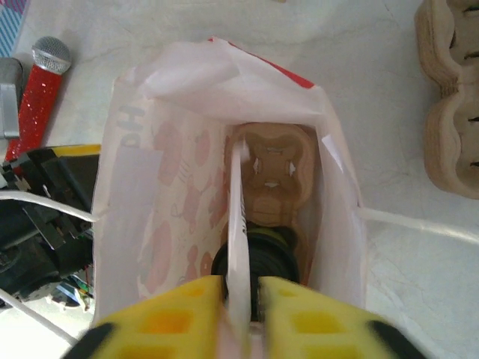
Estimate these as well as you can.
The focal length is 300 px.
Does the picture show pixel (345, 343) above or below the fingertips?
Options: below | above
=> below
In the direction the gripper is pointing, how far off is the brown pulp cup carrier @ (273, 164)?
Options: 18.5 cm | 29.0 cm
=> 29.0 cm
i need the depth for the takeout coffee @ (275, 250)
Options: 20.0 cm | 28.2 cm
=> 28.2 cm
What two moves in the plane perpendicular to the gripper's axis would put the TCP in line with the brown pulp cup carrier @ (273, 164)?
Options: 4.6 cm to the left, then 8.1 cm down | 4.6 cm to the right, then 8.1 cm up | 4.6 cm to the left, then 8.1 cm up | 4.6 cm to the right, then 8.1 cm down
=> 4.6 cm to the right, then 8.1 cm down
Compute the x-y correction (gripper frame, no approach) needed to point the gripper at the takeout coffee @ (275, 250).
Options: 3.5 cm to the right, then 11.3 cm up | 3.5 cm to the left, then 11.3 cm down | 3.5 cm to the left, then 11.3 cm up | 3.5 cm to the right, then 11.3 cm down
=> 3.5 cm to the right, then 11.3 cm down
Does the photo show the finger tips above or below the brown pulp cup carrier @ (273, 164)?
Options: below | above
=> below
